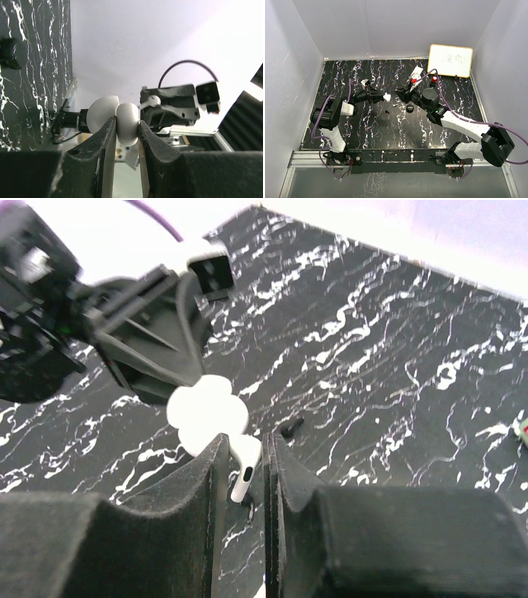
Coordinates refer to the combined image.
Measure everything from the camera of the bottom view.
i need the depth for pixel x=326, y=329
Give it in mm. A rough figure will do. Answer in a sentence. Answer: In camera coordinates, pixel x=326, y=329 has a depth of 487 mm.
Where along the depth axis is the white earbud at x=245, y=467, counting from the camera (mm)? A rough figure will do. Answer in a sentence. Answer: Looking through the camera, the white earbud at x=245, y=467 is about 141 mm away.
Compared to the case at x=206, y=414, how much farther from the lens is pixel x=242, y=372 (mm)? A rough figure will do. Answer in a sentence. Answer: Taking the case at x=206, y=414 as the reference, pixel x=242, y=372 is farther away by 261 mm.
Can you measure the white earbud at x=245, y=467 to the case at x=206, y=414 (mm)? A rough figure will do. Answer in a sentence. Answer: The distance separating the white earbud at x=245, y=467 and the case at x=206, y=414 is roughly 74 mm.
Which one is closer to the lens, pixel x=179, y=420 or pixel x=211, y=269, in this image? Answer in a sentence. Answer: Comparing how far pixel x=179, y=420 and pixel x=211, y=269 are from the camera, the nearer is pixel x=179, y=420.
